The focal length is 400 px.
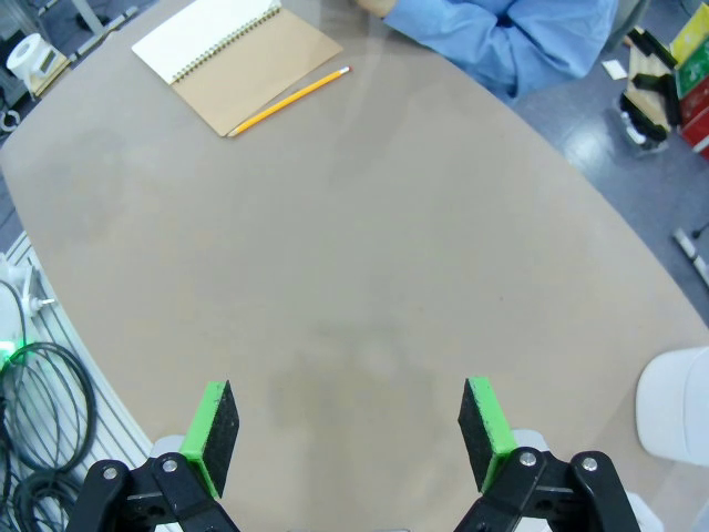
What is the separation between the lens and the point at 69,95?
1.627ft

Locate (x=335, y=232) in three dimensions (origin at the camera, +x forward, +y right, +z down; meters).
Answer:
(0.435, -0.021, -0.046)

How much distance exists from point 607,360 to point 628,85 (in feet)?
6.081

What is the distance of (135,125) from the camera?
0.474 metres

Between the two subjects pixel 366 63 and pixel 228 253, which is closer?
pixel 228 253

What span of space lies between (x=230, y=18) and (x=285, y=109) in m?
0.215

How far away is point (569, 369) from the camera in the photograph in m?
0.397

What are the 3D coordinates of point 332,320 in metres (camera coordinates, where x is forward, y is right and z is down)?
(0.413, -0.022, 0.048)

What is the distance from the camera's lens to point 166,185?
1.482 feet

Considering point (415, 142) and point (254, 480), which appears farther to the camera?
point (415, 142)

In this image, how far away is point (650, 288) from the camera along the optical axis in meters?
0.416

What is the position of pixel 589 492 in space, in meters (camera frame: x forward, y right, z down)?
(0.072, 0.055, 0.051)

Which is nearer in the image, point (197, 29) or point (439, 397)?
point (439, 397)

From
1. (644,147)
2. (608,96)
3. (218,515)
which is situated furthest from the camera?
(608,96)

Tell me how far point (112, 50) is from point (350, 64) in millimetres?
414

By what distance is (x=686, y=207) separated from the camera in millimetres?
1387

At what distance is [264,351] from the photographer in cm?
40.7

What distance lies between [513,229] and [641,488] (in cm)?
37.2

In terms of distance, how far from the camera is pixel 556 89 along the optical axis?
59.42 inches

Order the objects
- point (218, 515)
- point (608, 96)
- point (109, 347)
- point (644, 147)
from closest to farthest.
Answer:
point (218, 515), point (109, 347), point (644, 147), point (608, 96)

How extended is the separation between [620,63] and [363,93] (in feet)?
6.430

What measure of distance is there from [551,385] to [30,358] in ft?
2.568

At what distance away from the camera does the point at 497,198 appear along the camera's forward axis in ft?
1.452
